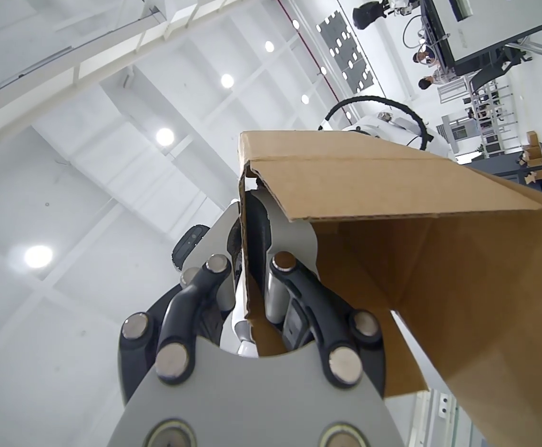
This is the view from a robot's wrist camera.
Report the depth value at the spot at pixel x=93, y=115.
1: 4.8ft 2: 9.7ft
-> 2
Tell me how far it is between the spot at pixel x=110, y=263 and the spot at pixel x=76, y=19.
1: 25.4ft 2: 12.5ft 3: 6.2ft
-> 2
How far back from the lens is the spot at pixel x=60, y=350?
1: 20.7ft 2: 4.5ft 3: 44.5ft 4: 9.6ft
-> 4
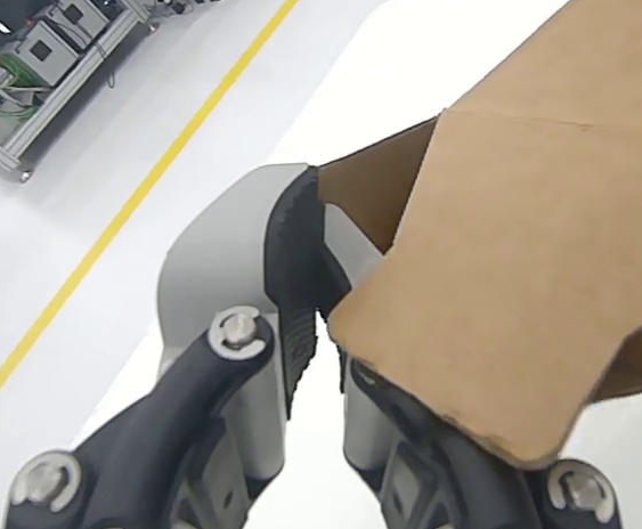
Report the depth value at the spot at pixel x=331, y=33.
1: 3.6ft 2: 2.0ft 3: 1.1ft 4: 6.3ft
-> 4
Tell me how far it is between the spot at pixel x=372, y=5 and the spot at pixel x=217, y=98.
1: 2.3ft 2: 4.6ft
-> 1
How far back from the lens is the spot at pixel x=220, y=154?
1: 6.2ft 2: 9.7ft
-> 1
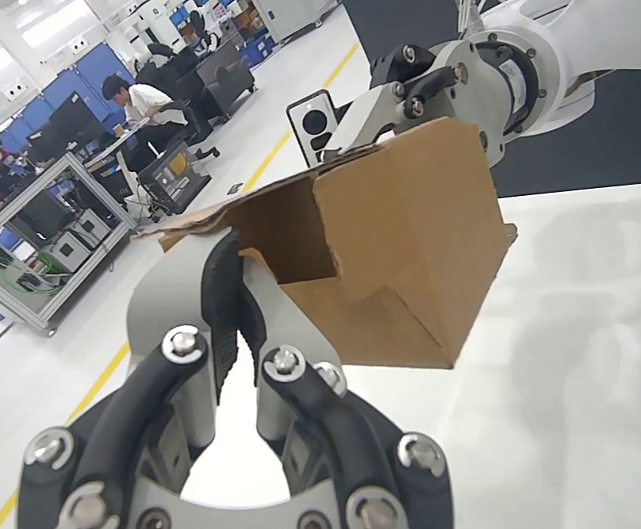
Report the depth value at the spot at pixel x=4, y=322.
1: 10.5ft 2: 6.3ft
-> 1
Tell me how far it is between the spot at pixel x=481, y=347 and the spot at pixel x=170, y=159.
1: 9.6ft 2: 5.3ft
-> 1
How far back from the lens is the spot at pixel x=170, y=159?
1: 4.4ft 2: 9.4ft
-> 2
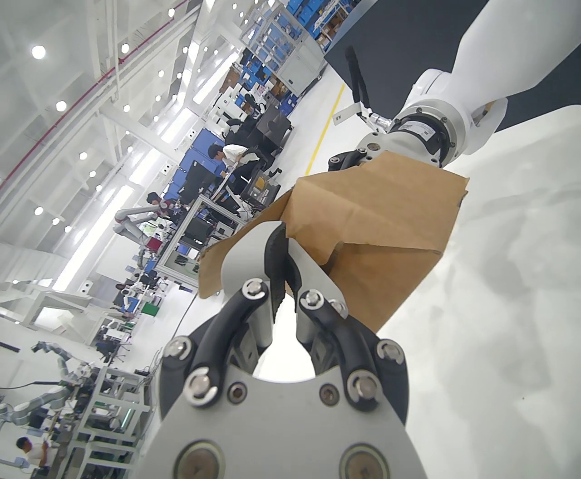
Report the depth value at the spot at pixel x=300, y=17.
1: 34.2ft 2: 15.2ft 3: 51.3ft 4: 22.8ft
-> 2
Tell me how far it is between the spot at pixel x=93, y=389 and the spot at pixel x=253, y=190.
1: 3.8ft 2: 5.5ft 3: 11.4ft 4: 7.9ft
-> 3
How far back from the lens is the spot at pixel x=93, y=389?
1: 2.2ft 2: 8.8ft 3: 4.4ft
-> 2
